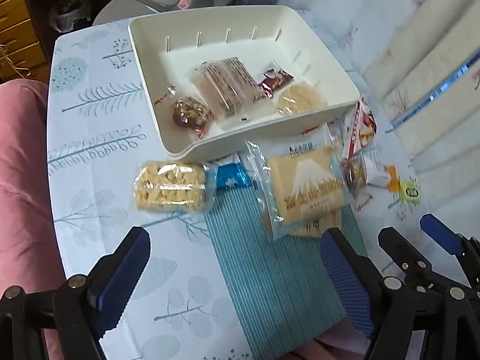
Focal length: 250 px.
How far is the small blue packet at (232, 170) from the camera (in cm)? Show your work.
Physical size ≈ 4.0 cm
Endpoints: (217, 173), (245, 169)
Size in the image = √((245 − 217)² + (173 − 169)²) = 28 px
Distance = focal length × physical size / size in the image = 250 × 4.0 / 28 = 35.7 cm
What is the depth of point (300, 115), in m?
0.32
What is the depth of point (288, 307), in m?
0.30
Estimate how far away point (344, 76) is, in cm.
37.8
